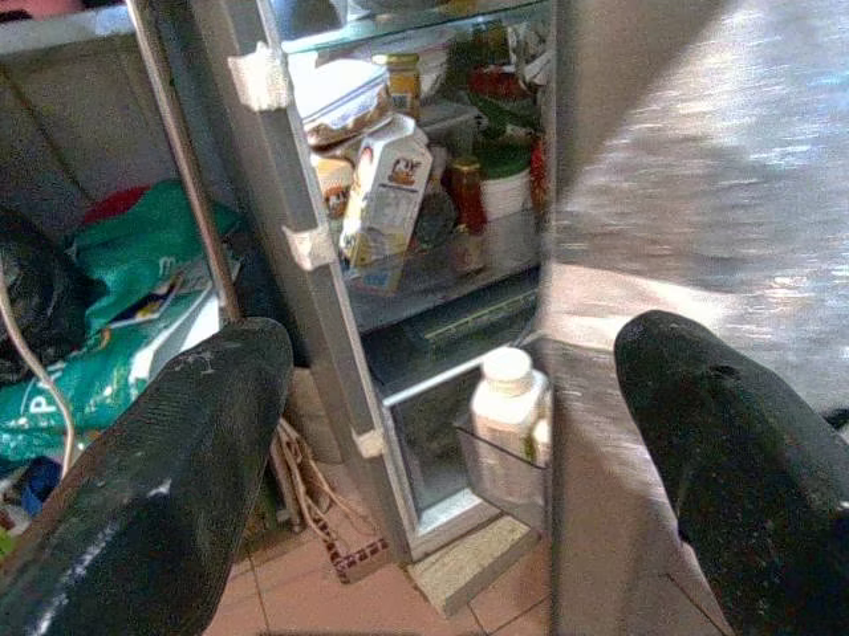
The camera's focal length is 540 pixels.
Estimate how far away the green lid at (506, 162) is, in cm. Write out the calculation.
Real span ≈ 6.9 cm
Edges: (480, 162), (529, 162)
Span in the image = 529 - 480 = 49 px
Distance = focal length × real span / span in the image = 540 × 6.9 / 49 = 76.0 cm
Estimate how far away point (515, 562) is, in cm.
85.3
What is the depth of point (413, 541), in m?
0.778
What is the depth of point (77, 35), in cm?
47.7
